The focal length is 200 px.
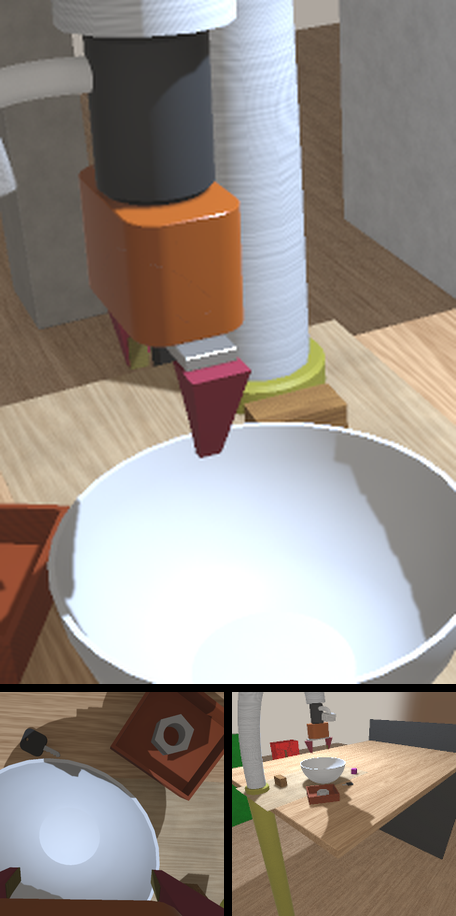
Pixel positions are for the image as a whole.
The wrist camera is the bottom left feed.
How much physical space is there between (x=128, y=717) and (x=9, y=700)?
0.465ft

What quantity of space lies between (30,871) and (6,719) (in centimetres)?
19.0

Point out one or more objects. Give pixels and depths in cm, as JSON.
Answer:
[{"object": "nut", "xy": [181, 730], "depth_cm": 22.9}, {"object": "key", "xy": [36, 743], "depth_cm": 23.9}, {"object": "bowl", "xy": [58, 833], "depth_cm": 26.0}, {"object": "tray", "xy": [201, 746], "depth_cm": 24.6}]

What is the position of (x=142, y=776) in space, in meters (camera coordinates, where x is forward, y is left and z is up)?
(0.254, -0.039, 0.035)

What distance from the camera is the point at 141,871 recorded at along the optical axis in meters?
0.22

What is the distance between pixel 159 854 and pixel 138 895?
0.253ft

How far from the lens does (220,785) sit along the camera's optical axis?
0.26m

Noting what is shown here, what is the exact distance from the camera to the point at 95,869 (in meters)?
0.27

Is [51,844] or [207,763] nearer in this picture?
[207,763]

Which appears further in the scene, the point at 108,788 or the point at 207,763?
the point at 207,763

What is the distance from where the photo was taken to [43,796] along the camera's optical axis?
23.9 cm

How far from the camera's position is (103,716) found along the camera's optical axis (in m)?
0.24

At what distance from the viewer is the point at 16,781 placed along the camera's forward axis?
201 mm

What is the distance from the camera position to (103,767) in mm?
250

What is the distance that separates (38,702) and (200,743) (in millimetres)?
199

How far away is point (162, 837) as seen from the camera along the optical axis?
26.9 cm

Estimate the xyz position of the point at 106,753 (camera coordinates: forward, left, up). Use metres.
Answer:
(0.247, 0.007, 0.063)

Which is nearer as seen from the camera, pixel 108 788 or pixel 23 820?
pixel 108 788
